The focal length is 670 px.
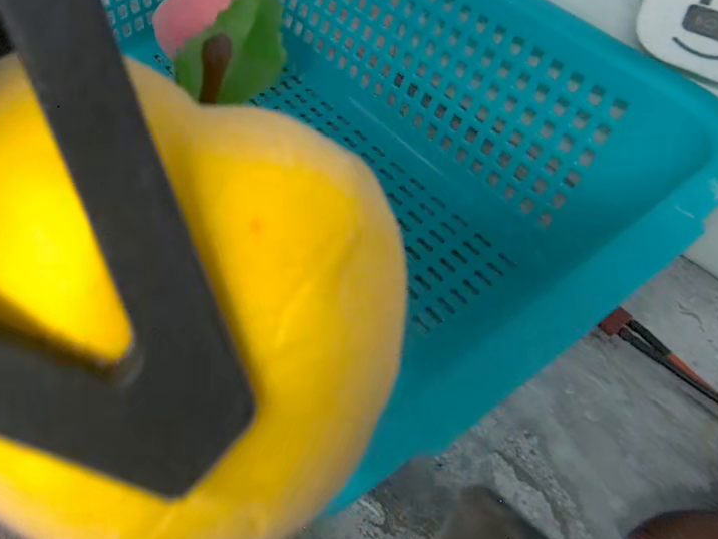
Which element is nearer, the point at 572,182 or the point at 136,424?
the point at 136,424

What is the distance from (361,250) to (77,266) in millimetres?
46

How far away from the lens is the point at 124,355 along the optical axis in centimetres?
8.5

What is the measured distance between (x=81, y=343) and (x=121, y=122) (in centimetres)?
2.8

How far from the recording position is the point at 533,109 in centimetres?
38.5

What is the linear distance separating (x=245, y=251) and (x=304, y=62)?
1.298 feet

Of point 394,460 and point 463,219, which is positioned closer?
point 394,460

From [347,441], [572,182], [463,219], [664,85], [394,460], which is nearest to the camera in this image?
[347,441]

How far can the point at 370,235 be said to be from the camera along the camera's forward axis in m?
0.113

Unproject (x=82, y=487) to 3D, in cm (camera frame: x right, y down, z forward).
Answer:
(-3.9, 3.0, 9.5)

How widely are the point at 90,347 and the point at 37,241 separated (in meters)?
0.014

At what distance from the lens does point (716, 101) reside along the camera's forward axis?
33.9 cm

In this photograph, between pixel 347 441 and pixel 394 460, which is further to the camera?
pixel 394 460

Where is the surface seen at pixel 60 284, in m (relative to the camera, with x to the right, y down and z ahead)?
(-0.037, 0.003, 0.081)

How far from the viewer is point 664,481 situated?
0.366 metres

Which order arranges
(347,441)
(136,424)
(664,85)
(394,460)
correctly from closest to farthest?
(136,424)
(347,441)
(394,460)
(664,85)

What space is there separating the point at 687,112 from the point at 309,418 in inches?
11.09

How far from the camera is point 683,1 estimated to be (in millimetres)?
323

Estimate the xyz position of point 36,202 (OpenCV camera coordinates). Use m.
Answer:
(-0.040, -0.007, 0.079)

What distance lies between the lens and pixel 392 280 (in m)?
0.119

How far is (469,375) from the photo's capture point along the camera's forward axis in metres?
0.254

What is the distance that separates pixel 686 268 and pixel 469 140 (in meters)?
0.118

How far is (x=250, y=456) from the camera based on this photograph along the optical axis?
0.343ft
